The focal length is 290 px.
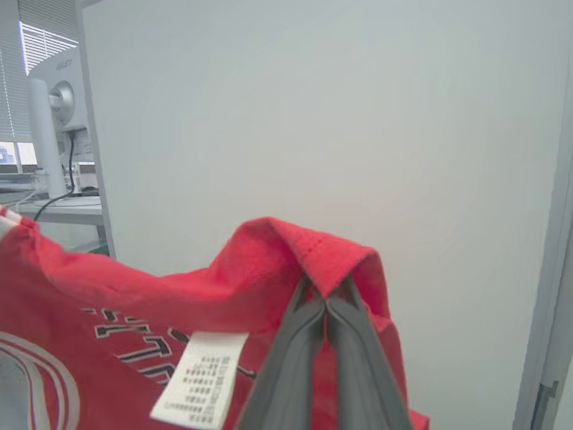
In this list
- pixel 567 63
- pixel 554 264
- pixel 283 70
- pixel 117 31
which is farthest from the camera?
pixel 117 31

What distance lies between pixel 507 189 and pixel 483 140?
0.07 metres

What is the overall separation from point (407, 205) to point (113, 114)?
603mm

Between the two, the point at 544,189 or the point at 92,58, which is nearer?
the point at 544,189

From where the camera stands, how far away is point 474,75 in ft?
1.02

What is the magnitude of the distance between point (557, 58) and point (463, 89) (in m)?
0.09

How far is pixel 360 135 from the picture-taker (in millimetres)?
393

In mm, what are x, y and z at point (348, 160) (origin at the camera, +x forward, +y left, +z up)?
(414, -88, 76)

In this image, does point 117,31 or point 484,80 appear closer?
point 484,80

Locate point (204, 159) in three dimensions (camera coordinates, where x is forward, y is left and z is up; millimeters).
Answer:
(555, 144, 97)

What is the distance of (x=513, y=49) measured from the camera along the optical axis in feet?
0.95

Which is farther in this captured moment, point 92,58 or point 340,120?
point 92,58

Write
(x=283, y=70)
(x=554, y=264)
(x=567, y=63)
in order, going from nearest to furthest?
(x=567, y=63) < (x=554, y=264) < (x=283, y=70)

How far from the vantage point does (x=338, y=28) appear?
390 mm

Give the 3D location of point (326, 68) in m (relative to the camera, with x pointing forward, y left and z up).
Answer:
(0.400, -0.053, 0.193)

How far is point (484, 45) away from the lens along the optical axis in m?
0.30

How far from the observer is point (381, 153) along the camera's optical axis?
38.7 centimetres

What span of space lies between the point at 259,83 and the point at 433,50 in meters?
0.24

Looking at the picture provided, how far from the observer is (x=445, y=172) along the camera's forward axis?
351mm

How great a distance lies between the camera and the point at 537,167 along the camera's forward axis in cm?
30.1

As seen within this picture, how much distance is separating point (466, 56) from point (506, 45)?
0.130ft

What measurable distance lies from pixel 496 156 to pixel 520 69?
0.300 ft

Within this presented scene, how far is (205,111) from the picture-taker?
1.734 feet
